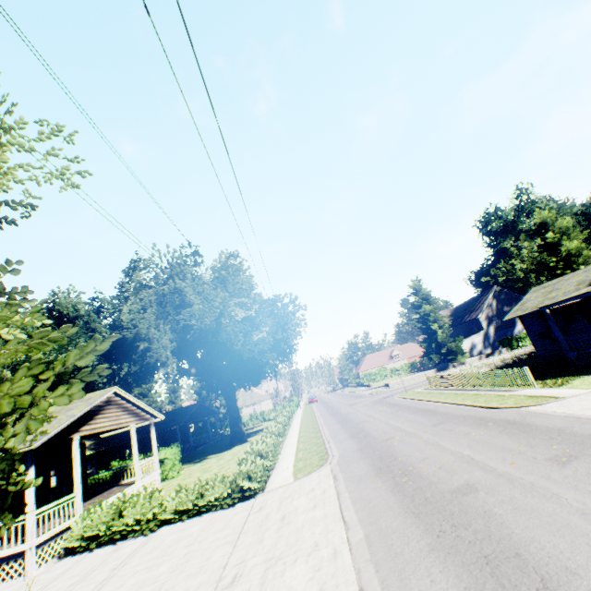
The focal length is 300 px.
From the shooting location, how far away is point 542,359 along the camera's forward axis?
83.3 feet

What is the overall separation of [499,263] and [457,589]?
67979 mm

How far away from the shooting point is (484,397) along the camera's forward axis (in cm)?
1838

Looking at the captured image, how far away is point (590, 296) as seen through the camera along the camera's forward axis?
2180cm

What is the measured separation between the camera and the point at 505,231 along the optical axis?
56.1 metres

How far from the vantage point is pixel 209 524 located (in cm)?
1088

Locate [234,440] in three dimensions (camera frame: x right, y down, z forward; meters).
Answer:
(-6.59, 15.60, 31.69)

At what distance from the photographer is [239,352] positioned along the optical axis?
2580 cm

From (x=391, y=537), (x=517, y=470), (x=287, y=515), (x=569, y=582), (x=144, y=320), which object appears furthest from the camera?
(x=144, y=320)

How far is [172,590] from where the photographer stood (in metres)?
7.26

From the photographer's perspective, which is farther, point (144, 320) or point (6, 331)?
point (144, 320)

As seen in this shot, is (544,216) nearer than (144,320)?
No

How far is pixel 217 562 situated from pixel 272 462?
8379mm

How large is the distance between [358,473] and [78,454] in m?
13.2

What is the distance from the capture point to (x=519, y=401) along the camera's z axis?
15039 mm

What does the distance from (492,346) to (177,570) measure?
5652cm

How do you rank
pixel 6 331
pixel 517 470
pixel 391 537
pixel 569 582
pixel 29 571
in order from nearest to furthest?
pixel 6 331 → pixel 569 582 → pixel 391 537 → pixel 517 470 → pixel 29 571

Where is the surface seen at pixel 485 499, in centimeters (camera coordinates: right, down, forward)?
(463, 496, 720)

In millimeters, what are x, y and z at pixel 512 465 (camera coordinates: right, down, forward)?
(6246, 4914, 8523)

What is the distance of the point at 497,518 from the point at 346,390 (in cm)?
7319

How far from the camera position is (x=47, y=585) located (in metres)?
9.70

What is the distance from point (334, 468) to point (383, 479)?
346 cm

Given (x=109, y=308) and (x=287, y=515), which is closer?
(x=287, y=515)
